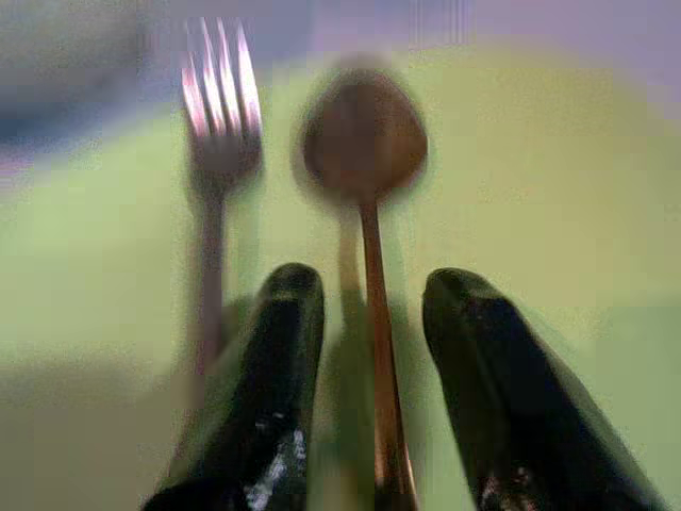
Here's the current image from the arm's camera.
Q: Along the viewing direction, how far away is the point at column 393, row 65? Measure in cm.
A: 15.8 centimetres
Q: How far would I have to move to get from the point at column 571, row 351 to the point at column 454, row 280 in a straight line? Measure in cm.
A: 4.4 centimetres
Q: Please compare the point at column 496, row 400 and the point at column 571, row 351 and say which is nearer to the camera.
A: the point at column 496, row 400
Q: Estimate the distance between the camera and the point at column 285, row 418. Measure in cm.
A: 6.0 centimetres
